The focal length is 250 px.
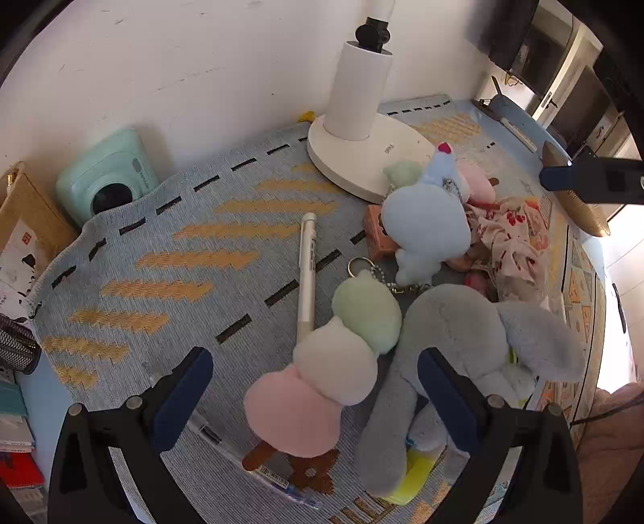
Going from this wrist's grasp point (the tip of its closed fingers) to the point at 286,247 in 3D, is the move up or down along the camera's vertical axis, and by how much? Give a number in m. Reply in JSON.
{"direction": "up", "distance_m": 0.057}

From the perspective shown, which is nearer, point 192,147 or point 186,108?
point 186,108

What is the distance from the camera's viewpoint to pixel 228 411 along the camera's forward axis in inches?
5.10

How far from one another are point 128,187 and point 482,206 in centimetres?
29.3

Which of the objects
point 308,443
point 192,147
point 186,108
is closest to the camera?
point 308,443

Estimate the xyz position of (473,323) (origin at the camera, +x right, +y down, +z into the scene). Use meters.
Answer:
(0.087, 0.025, 0.114)

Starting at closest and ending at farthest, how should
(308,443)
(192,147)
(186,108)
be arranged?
(308,443)
(186,108)
(192,147)

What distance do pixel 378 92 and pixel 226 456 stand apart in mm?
309

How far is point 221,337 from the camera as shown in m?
0.148

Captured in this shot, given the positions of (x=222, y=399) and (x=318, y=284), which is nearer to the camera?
(x=222, y=399)

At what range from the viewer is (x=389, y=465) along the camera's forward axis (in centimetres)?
10.8

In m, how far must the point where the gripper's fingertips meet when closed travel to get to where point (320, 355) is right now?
0.011

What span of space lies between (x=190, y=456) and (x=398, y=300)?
181 millimetres

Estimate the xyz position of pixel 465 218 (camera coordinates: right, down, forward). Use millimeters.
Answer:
(98, -38, 138)

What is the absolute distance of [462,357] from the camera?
0.110 metres

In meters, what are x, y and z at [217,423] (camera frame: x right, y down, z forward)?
(-0.061, 0.090, 0.125)

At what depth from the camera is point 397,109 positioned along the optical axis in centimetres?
30.4

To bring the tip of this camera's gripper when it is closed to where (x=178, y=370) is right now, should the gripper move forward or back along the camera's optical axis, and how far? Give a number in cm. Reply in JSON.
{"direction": "back", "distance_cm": 5.0}

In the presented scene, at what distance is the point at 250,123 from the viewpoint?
0.211 meters

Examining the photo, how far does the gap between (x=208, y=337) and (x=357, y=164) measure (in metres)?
0.188

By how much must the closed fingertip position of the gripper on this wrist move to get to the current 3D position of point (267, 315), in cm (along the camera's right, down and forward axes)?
(-3.1, -1.0, 2.8)

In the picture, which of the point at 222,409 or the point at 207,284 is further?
the point at 207,284

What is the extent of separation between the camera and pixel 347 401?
11.6 cm

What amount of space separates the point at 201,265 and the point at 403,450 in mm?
181

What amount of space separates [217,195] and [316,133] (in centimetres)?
11.6

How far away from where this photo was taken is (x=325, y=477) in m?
0.119

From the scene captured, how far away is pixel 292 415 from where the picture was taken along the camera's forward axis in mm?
105
